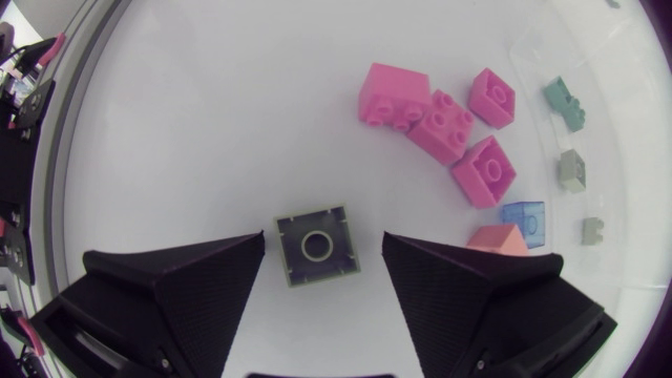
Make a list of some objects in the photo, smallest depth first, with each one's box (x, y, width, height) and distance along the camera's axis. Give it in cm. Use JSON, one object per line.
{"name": "pink toy brick", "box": [466, 224, 62, 32], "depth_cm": 9.8}
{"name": "pink toy brick", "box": [358, 63, 74, 68], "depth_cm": 10.7}
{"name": "pink toy brick", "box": [452, 135, 65, 74], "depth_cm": 11.6}
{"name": "pink toy brick", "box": [407, 90, 67, 75], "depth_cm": 11.9}
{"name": "pink toy brick", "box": [468, 68, 48, 61], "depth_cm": 12.5}

